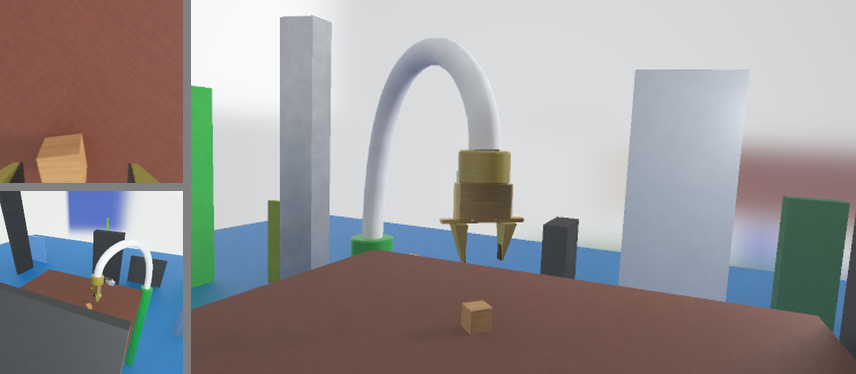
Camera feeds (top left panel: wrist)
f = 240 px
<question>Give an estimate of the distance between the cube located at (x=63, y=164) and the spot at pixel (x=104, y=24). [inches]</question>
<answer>Around 4.2 in, point to point.</answer>
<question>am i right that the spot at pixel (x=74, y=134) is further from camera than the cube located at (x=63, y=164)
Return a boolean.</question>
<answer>True</answer>
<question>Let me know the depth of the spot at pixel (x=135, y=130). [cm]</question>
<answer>About 19.9 cm.</answer>
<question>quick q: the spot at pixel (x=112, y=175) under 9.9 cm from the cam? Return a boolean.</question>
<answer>False</answer>
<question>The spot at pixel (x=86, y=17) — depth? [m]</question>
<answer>Somewhere near 0.172 m.</answer>
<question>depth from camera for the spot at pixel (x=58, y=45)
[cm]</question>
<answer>Its depth is about 17.8 cm.</answer>
